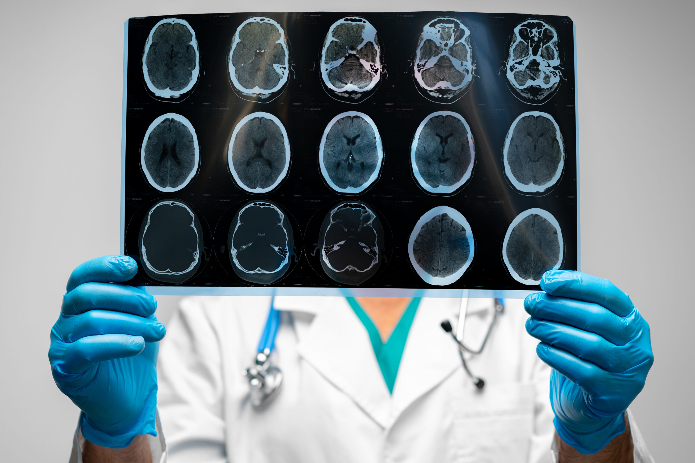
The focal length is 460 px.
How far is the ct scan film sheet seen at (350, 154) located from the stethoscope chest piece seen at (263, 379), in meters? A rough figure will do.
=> approx. 0.28 meters
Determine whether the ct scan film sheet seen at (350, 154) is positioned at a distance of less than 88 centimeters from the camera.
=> yes
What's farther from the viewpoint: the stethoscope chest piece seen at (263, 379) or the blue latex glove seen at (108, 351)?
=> the stethoscope chest piece
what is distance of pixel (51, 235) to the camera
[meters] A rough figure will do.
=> approx. 0.60 meters
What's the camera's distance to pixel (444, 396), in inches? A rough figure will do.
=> approx. 22 inches
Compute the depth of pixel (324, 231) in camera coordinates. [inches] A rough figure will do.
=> approx. 16 inches
